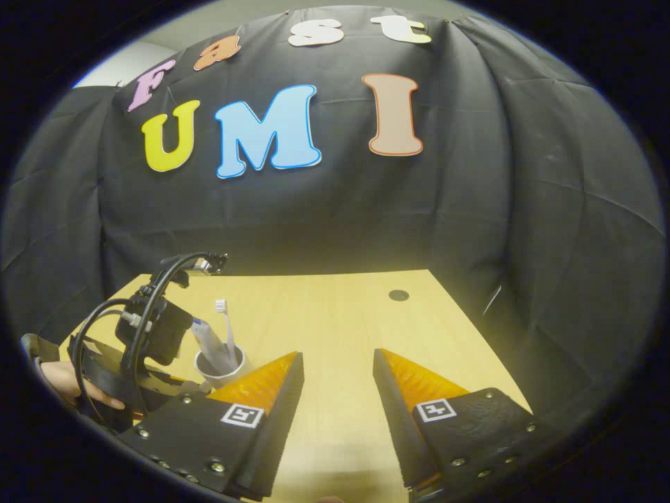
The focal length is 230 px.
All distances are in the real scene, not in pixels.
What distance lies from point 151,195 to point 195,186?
23.4 cm

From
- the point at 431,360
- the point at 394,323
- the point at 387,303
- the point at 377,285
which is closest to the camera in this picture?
the point at 431,360

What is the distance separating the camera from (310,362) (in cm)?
31.7

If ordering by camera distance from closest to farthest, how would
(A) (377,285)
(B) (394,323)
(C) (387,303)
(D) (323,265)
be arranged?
(B) (394,323), (C) (387,303), (A) (377,285), (D) (323,265)

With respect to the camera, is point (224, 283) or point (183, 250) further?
point (183, 250)

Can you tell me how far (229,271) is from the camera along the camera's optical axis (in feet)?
2.345

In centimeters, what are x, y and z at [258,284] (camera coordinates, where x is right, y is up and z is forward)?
(-21.2, -10.4, 59.0)

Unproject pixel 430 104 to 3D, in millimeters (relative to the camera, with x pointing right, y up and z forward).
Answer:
(270, 473, 458)

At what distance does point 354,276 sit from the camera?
2.068 feet

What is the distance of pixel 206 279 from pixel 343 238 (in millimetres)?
457

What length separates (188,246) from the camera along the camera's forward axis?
0.688 m

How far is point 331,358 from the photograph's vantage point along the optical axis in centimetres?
32.7

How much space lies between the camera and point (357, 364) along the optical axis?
1.021 feet

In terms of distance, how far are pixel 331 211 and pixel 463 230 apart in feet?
1.282

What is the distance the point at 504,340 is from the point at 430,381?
0.639 m

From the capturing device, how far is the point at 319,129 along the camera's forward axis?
52.0 cm

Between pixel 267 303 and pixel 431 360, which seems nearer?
pixel 431 360

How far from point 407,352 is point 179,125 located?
1.010 meters

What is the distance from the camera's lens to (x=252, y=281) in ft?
2.022

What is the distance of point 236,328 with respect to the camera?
1.323 feet

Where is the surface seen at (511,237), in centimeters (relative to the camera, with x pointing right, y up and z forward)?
(52.0, 5.0, 50.7)

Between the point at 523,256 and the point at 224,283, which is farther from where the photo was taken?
the point at 224,283

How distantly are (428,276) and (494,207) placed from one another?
0.315 meters
